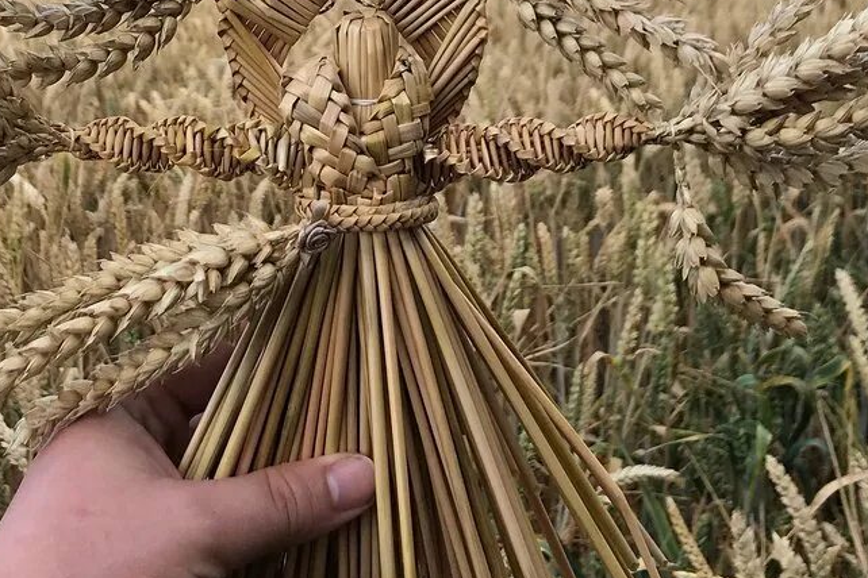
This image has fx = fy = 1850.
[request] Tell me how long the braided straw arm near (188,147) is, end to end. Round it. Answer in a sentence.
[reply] It's 8 cm long.
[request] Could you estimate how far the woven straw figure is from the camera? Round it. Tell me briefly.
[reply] Roughly 64 cm from the viewpoint.
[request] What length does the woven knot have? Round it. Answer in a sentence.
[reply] I'd say 5 cm.
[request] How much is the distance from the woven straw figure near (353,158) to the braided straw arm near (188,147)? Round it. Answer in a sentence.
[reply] I'd say 7 cm.
